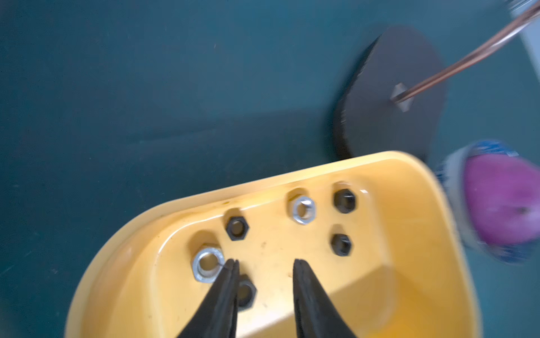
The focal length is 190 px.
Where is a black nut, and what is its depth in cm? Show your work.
Location: (237, 228)
Endpoints: (225, 228), (249, 228)
Apparent size = 249 - 225 = 24 px
Real size ≈ 1.9 cm
Distance from the camera = focal length · real size / apparent size = 190 · 1.9 / 24 = 15.0 cm
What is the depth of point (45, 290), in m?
0.125
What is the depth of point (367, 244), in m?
0.192
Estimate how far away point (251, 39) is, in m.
0.198
